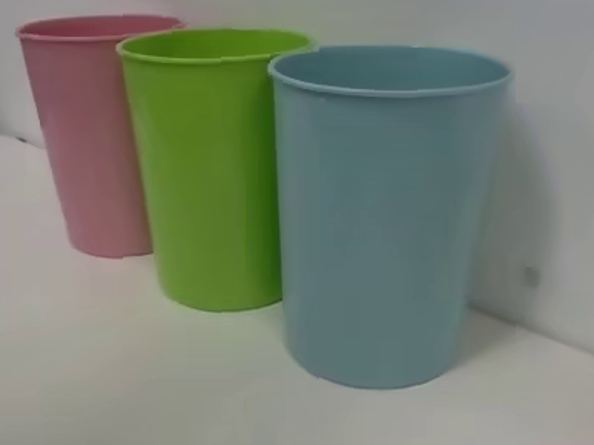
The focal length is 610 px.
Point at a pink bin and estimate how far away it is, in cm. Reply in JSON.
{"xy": [88, 140], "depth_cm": 58.1}
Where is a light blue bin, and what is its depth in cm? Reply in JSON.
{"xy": [381, 221], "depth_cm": 38.8}
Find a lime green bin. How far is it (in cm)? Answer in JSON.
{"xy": [211, 178], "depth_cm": 48.8}
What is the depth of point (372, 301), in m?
0.421
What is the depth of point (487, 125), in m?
0.369
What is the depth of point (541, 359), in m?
0.490
